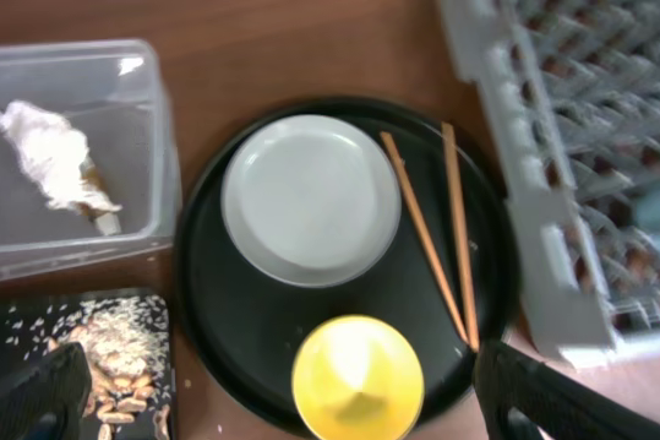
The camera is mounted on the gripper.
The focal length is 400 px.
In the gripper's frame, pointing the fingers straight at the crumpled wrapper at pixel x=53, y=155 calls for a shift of 24.2 centimetres left and 4.7 centimetres down.
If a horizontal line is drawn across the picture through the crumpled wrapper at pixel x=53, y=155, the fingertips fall below it.
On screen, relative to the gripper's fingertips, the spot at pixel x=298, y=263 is higher.
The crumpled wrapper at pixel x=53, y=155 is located 41.2 centimetres from the end effector's fingertips.
